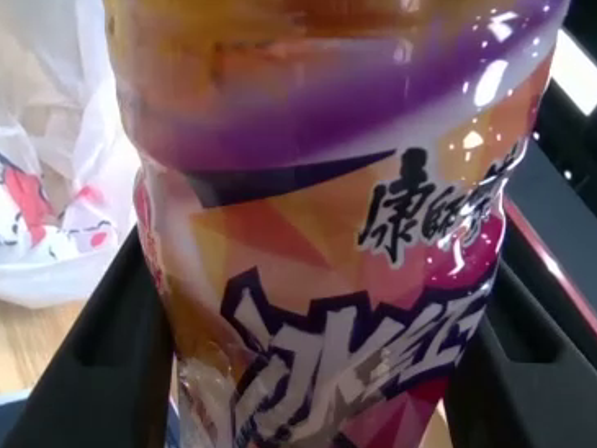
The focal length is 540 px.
(1) Who is nearer to the camera, the surface at x=247, y=247 or the surface at x=31, y=329?
Solution: the surface at x=247, y=247
(2) what is distance between the surface at x=31, y=329 and the surface at x=169, y=174
(Unit: cm)
Solution: about 21.6 centimeters
(3) Measure the straight-line distance from the surface at x=201, y=159 to the surface at x=247, y=247. (Unit: cm)
Solution: about 1.3 centimeters
(4) Taking depth into account, what's the distance between the surface at x=329, y=234 and the surface at x=234, y=429 in cm?
Solution: about 4.3 centimeters
(5) How far into the scene is the surface at x=184, y=205, counting from the camera in cm?
Solution: about 6.8 centimeters
(6) Tell me how far into the scene the surface at x=329, y=234 sits, measured from the camera. (Unit: cm)
Solution: about 6.5 centimeters
